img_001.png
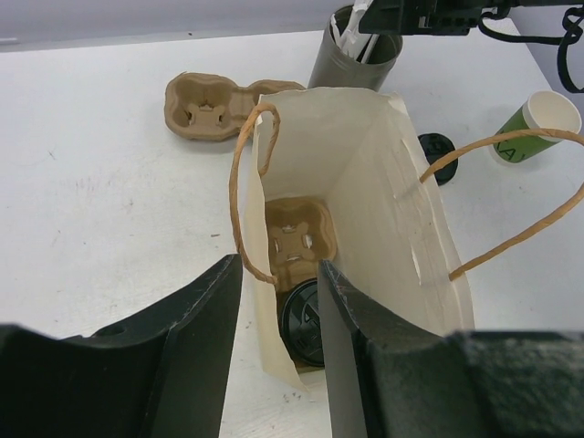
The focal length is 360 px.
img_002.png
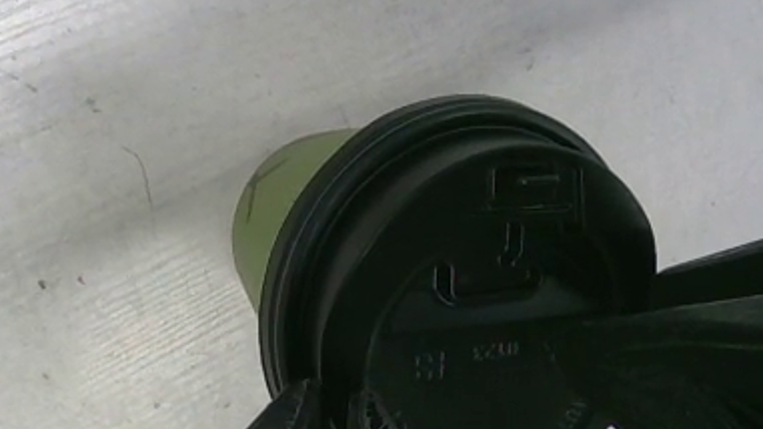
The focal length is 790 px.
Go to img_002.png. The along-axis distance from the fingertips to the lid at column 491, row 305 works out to two centimetres.
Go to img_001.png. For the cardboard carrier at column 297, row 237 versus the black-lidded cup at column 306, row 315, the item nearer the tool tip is the black-lidded cup.
